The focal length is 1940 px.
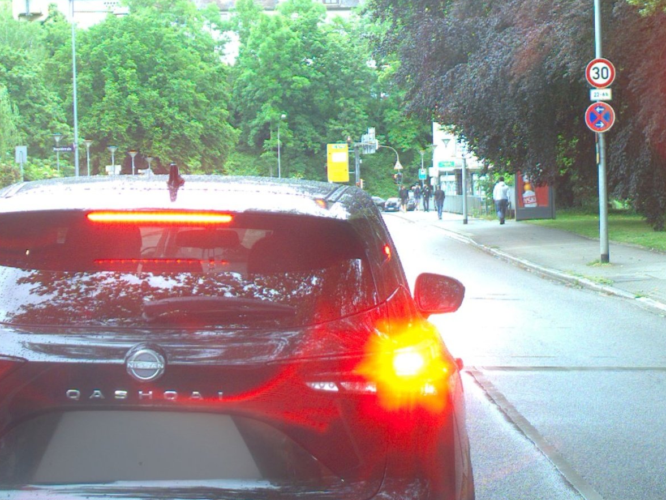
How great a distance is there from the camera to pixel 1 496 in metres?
5.13

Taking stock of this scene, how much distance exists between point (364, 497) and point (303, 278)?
2.26 ft

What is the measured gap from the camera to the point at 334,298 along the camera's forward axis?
5257mm

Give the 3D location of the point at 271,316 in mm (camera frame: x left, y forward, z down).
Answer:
(167, 5245, 179)

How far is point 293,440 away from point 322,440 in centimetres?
8

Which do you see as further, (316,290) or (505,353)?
(505,353)

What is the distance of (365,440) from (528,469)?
6211 millimetres

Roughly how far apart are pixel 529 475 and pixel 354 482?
5841 millimetres

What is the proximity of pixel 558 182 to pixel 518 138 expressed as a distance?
739 cm

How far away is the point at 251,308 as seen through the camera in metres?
5.13

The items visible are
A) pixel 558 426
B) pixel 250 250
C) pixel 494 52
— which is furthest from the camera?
pixel 494 52

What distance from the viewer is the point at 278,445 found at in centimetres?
514

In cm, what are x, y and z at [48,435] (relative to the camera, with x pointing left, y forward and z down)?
(75, 515, 49)

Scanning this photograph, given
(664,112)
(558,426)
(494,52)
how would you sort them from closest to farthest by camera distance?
(558,426)
(664,112)
(494,52)

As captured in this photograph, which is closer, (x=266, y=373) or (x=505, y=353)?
(x=266, y=373)

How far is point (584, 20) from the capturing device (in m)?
44.6

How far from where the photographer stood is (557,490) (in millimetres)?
10483

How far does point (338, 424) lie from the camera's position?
515cm

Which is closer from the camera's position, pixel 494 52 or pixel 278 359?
pixel 278 359

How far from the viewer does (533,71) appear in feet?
167

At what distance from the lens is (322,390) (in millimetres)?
5112

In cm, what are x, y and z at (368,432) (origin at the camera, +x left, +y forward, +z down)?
(-9, 516, 48)

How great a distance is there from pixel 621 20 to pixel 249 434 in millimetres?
41220
